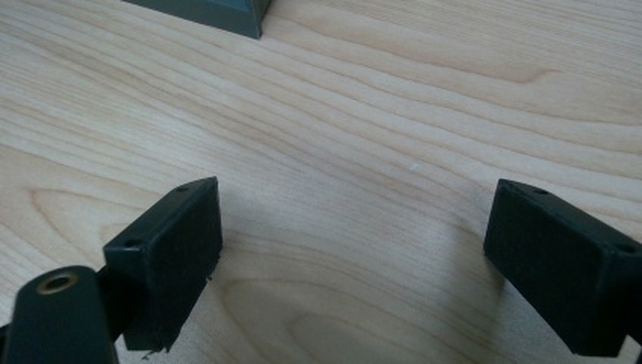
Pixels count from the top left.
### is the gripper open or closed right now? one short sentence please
the gripper is open.

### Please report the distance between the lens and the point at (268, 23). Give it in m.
0.149 m

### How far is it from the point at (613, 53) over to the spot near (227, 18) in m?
0.164 m

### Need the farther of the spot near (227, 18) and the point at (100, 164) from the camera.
The spot near (227, 18)

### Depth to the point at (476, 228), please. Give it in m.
0.104 m

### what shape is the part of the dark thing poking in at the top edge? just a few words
a squared-off corner

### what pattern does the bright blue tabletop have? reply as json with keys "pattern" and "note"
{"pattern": "wood grain", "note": "the tabletop isn't bright blue, it's a light wood color"}

